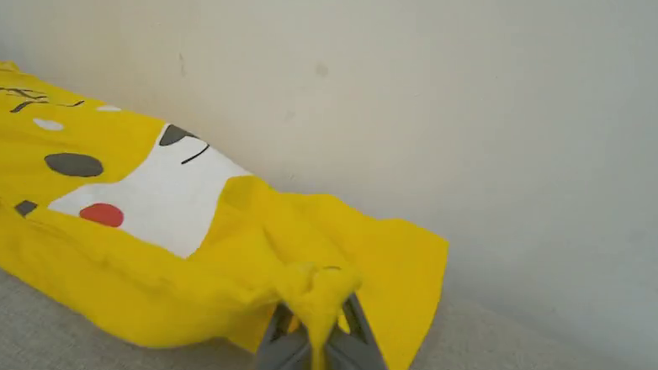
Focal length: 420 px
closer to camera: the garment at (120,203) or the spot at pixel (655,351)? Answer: The garment at (120,203).
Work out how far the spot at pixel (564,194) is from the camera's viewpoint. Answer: 303mm.
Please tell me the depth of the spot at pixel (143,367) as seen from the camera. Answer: 170mm.
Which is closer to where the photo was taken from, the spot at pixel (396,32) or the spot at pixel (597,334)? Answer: The spot at pixel (396,32).
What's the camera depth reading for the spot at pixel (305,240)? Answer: 247mm.
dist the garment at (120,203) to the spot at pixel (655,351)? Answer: 448mm.
